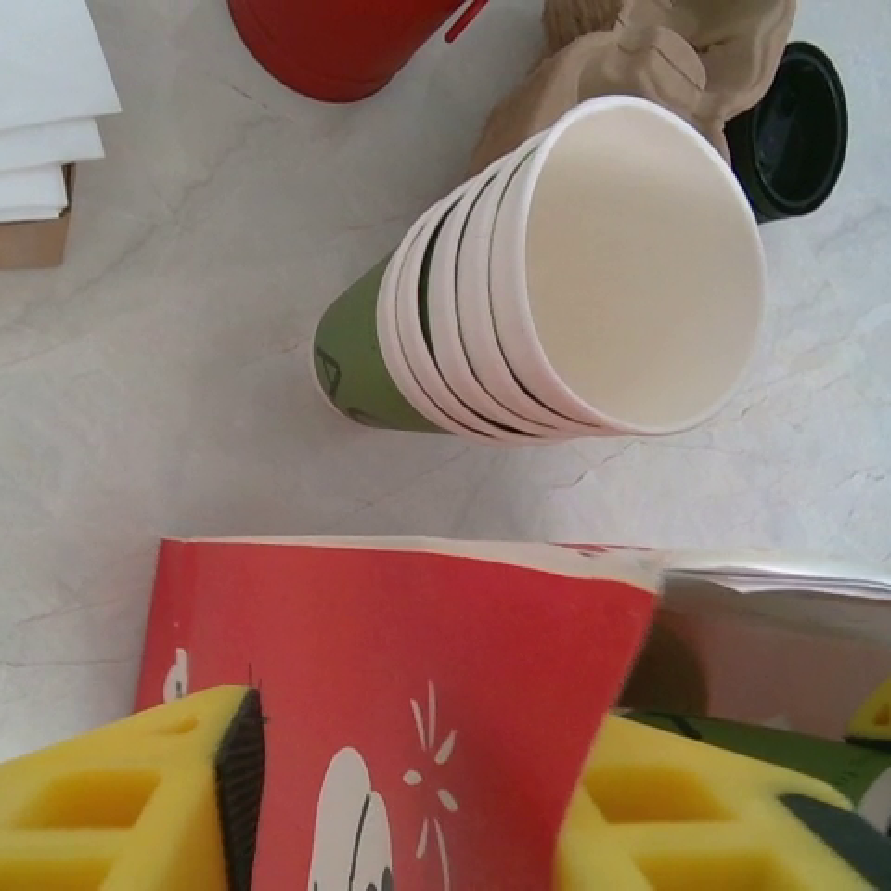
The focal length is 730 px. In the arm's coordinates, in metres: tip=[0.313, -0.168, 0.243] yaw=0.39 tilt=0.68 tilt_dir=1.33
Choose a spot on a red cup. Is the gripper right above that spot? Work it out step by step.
Red cup: pixel (335, 38)
Going straight down, the gripper lands at: (122, 577)
Error right in the picture: about 0.072 m
Error up in the picture: about 0.217 m
Picture right, in the arm's axes = (cos(yaw), sin(yaw)) = (cos(0.39), sin(0.39)) = (0.925, 0.380)
Picture up, in the arm's axes = (-sin(yaw), cos(yaw)) = (-0.380, 0.925)
Move = error right * picture right + error up * picture up = 0.072 * (0.925, 0.380) + 0.217 * (-0.380, 0.925) = (-0.016, 0.228) m
Goal = tip + move = (0.313, -0.168) + (-0.016, 0.228) = (0.297, 0.060) m
Length of the move = sqrt((-0.016)^2 + 0.228^2) = 0.229 m
Lined up (within 0.02 m)? 0.229 >= 0.02, so no
